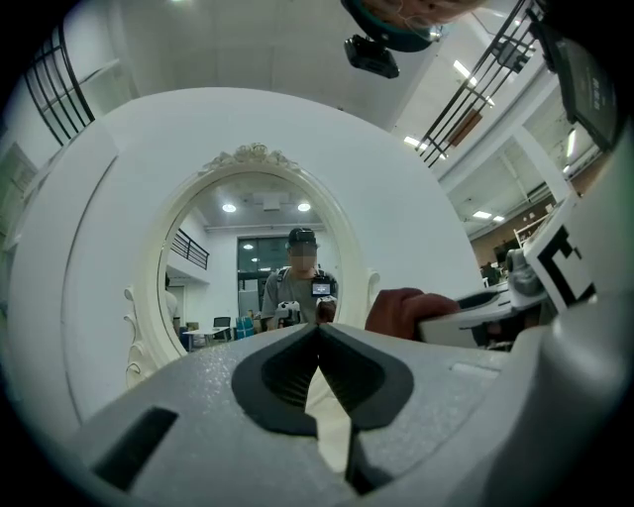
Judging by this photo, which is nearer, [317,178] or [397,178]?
[317,178]

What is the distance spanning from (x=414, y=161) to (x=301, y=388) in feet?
3.727

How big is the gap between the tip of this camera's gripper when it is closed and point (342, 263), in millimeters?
259

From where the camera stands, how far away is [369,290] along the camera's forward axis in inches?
12.94

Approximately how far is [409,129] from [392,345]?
5268 millimetres

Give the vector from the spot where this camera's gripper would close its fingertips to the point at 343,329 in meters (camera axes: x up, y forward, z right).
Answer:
(-0.001, -0.015, 0.009)

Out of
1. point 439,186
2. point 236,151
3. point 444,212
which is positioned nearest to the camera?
point 236,151

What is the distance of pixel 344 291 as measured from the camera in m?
0.335

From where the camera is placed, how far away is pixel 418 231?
0.505 m

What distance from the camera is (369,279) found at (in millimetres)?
336

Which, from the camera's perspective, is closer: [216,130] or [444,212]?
[216,130]

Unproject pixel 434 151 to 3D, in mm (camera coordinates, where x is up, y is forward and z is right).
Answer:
(2017, 2256, 2361)

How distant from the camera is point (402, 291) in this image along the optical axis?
0.577 ft

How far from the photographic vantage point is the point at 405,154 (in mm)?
769

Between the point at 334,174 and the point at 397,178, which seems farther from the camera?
the point at 397,178

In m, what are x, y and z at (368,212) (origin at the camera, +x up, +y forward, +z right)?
(0.122, 0.462, 0.161)

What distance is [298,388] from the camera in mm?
77

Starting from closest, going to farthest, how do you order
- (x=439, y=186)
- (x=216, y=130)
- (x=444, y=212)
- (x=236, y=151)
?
(x=236, y=151)
(x=216, y=130)
(x=444, y=212)
(x=439, y=186)

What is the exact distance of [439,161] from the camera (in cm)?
220.7

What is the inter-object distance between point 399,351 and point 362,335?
0.027 m

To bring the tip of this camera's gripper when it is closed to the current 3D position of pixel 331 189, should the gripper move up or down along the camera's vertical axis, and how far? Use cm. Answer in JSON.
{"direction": "up", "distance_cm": 23.9}

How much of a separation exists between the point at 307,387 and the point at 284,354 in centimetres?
5.1

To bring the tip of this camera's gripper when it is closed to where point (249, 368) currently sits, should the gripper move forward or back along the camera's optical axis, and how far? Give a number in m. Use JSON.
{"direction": "back", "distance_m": 0.059}

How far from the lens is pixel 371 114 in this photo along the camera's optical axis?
3107mm

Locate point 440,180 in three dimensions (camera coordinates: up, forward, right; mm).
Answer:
(1318, 2227, 2316)

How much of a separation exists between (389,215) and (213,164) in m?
0.584

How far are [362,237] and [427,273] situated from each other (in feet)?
0.901
